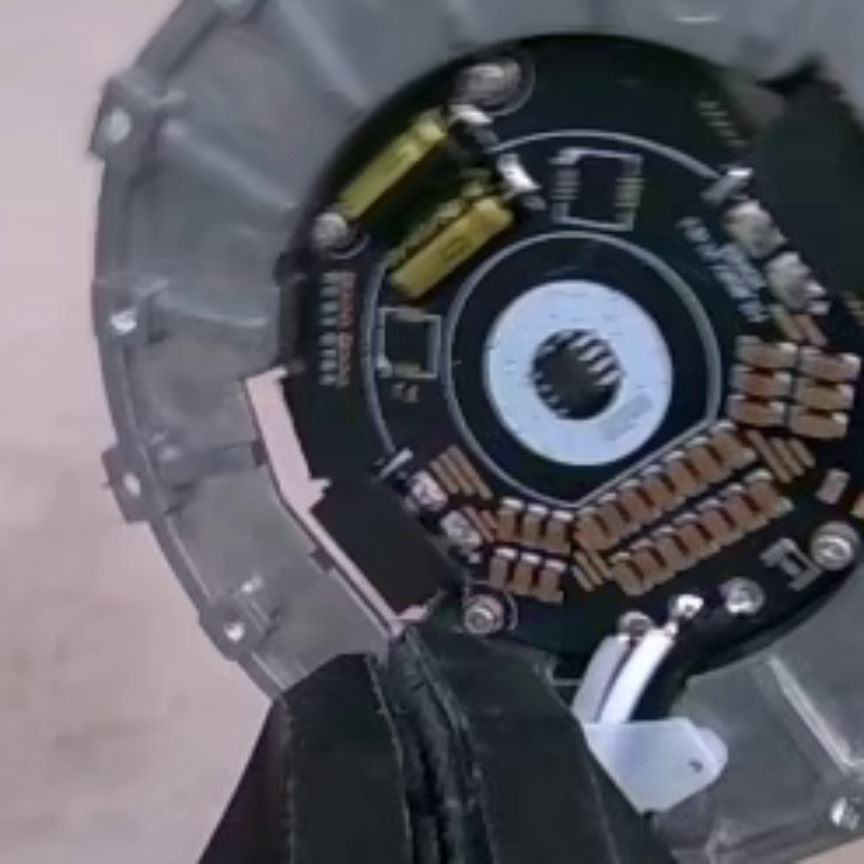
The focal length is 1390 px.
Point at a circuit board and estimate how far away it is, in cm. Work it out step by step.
Pixel: (603, 383)
Endpoints: (563, 659), (635, 44)
Apparent span = sqrt((635 - 563)^2 + (659 - 44)^2) = 619 px
Real span: about 4.9 cm
Distance = focal length * real span / apparent span = 1390 * 4.9 / 619 = 11.0 cm
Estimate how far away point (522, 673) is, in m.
0.094
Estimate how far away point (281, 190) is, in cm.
11.1
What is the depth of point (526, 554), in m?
0.117
